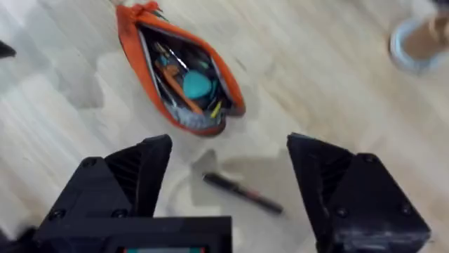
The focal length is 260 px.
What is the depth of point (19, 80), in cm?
41.4
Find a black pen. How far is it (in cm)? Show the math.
Position in the image: (212, 178)
Endpoints: (203, 174), (282, 210)
Size in pixels = √((282 − 203)² + (210 − 174)²) = 87 px
Actual size ≈ 13.1 cm
Depth = focal length × actual size / size in pixels = 260 × 13.1 / 87 = 39.1 cm
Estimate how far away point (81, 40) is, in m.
0.421
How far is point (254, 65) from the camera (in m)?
0.417
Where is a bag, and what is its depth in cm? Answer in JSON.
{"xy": [187, 81], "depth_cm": 37.3}
